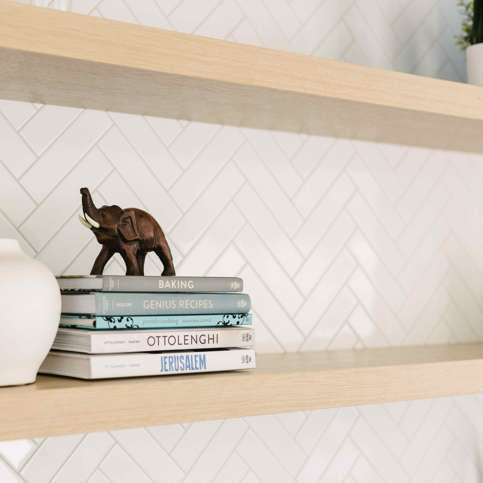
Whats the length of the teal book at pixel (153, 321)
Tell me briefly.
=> close to 1.0 feet
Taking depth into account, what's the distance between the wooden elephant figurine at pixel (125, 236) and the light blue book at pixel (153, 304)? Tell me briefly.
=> About 0.4 feet, straight-line.
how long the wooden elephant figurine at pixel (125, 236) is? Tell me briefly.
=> Probably 0.6 feet.
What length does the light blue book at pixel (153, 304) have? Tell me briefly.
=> Approximately 1.0 feet.
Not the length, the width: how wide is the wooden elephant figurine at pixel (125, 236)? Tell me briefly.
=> It measures about 0.4 feet.
